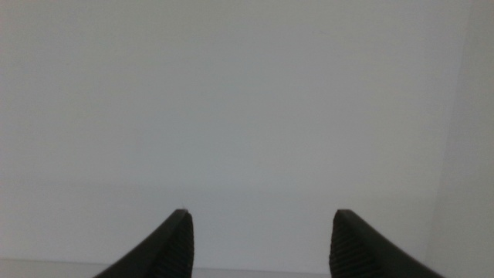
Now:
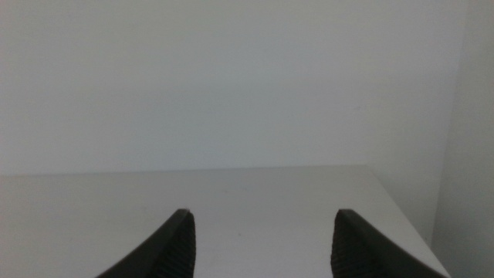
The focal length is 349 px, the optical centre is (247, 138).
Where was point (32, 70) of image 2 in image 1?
[33, 160]
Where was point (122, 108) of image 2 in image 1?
[116, 202]
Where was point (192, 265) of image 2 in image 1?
on the gripper
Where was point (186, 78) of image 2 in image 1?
[183, 180]
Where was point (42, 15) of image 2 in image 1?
[51, 112]
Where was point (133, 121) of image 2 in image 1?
[126, 216]
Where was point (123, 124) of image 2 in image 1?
[114, 218]
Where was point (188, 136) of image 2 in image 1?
hidden
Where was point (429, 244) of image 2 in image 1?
out of view
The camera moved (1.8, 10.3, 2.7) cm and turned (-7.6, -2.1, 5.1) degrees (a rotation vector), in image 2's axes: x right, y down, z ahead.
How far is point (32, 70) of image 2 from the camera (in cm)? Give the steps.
In image 1: (33, 160)
Lens distortion: small
Corrected for the turn = (33, 160) rotated by (7.6, 2.1, -5.1) degrees = (52, 132)
Shift in y = 132 - 70 = 62 px
Pixels from centre = 132 - 138 = -6 px
Depth = (focal length * move down - pixels from centre * move ahead) / shift = (349 * 10.3 - (-6) * 2.7) / 62 = (3594.7 - (-16.2)) / 62 = 3610.9 / 62 = 58.2 cm
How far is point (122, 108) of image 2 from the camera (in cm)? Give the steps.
In image 1: (116, 202)
Lens distortion: small
Corrected for the turn = (116, 202) rotated by (7.6, 2.1, -5.1) degrees = (136, 165)
Shift in y = 165 - 108 = 57 px
Pixels from centre = 165 - 138 = 27 px
Depth = (focal length * move down - pixels from centre * move ahead) / shift = (349 * 10.3 - 27 * 2.7) / 57 = (3594.7 - 72.9) / 57 = 3521.8 / 57 = 61.8 cm
